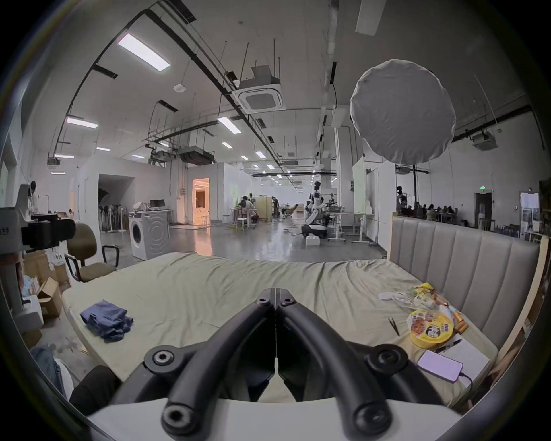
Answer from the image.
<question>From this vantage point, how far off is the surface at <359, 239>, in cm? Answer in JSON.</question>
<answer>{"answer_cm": 371.0}</answer>
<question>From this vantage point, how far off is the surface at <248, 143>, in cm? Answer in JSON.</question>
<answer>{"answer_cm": 786.4}</answer>
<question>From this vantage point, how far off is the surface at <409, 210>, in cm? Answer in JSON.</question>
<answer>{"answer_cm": 292.3}</answer>
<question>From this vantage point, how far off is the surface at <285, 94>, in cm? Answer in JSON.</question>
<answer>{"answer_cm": 507.5}</answer>
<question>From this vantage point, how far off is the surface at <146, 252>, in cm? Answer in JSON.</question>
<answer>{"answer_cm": 213.3}</answer>
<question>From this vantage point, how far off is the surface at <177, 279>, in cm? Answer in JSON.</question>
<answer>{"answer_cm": 82.3}</answer>
